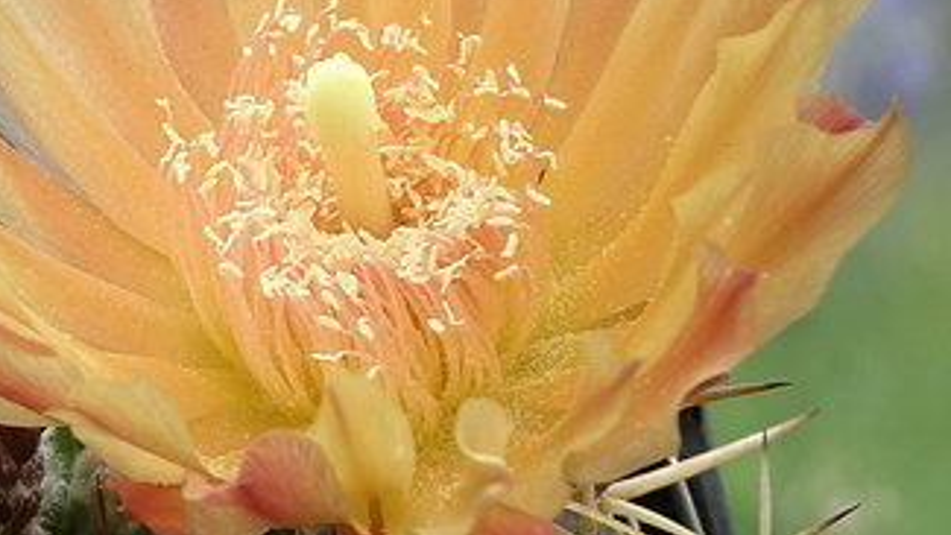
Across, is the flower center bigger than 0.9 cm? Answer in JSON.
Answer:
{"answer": true}
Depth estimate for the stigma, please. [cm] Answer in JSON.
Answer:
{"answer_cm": 17.6}
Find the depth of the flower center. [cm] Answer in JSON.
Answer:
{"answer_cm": 18.2}
